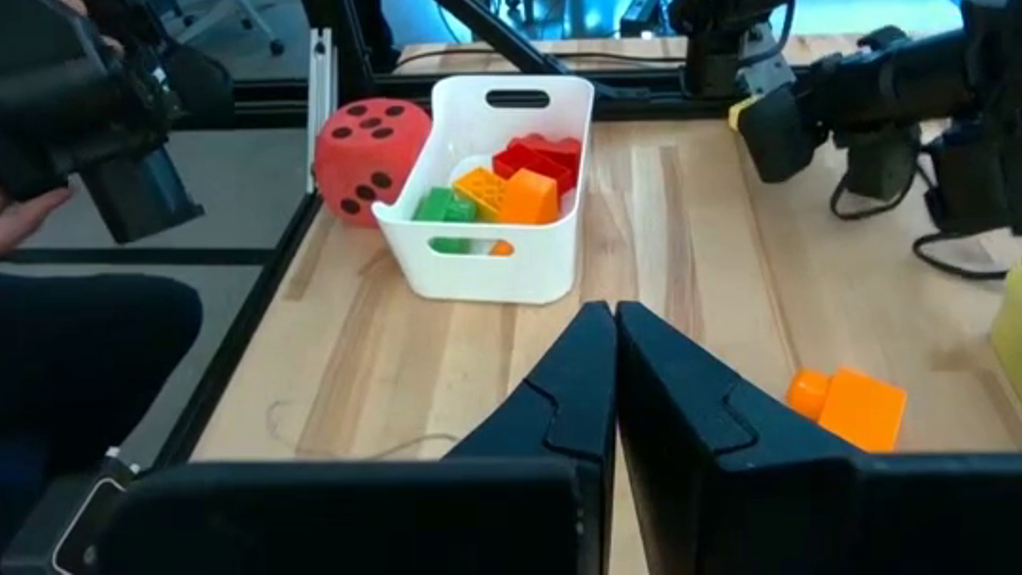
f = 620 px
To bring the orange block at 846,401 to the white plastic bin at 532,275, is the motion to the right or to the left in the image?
left
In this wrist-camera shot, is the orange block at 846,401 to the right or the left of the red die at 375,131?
right
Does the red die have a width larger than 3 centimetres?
Yes.
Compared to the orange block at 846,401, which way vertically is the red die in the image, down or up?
up
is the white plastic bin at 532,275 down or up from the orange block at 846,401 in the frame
up
